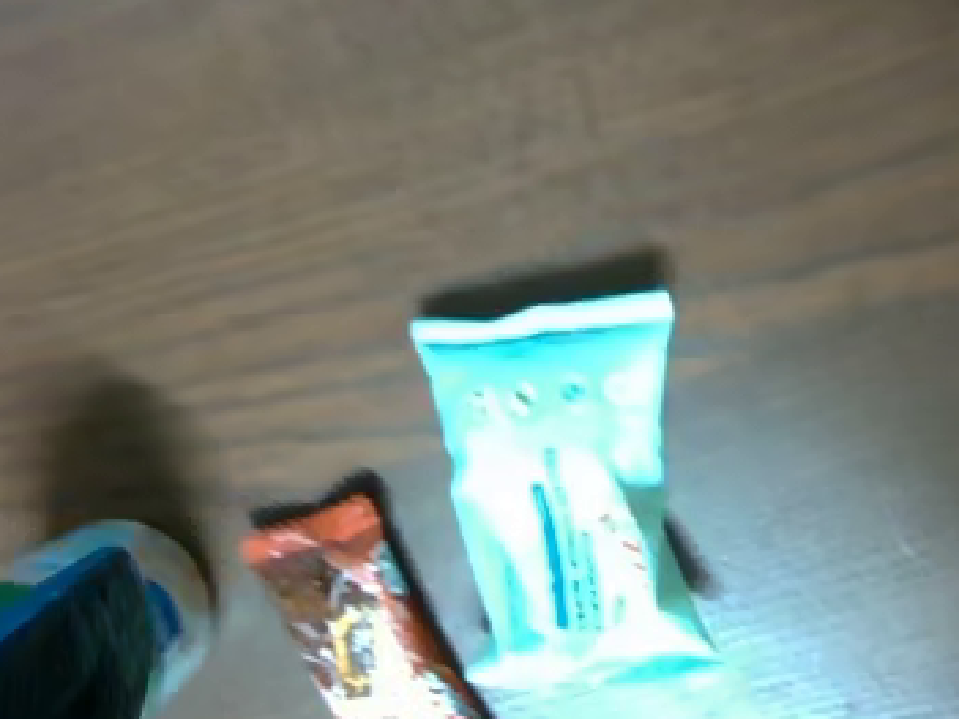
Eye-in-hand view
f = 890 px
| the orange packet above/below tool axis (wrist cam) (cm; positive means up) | -18 |
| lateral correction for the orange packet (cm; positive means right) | -6 |
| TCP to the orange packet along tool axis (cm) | 14 |
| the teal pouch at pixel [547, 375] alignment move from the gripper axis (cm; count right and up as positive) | -1, -7 |
